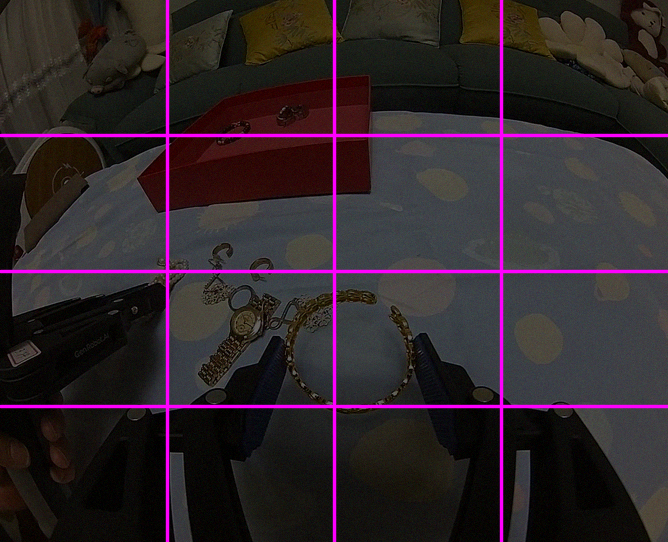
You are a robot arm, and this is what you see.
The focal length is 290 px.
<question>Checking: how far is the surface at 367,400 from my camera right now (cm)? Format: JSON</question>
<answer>{"value_cm": 14}</answer>
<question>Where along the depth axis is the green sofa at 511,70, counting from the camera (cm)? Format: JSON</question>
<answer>{"value_cm": 61}</answer>
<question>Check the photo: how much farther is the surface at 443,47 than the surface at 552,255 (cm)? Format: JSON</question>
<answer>{"value_cm": 63}</answer>
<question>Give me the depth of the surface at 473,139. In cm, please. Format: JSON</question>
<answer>{"value_cm": 28}</answer>
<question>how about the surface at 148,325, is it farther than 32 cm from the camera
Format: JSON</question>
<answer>{"value": false}</answer>
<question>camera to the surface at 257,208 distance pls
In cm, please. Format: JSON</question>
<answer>{"value_cm": 25}</answer>
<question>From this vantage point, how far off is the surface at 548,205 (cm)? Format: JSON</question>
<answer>{"value_cm": 20}</answer>
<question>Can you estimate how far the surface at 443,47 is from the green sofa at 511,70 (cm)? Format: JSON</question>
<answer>{"value_cm": 32}</answer>
